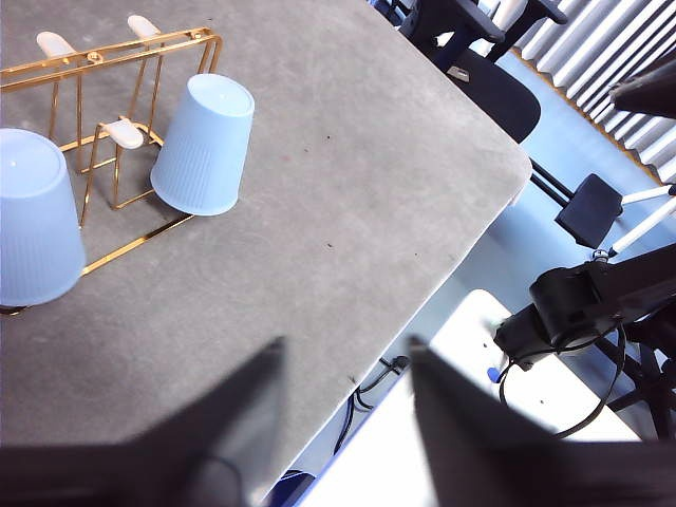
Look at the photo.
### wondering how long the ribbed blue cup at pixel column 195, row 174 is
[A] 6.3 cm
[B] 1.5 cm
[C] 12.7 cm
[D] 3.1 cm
C

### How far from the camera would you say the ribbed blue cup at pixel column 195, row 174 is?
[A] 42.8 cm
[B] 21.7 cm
A

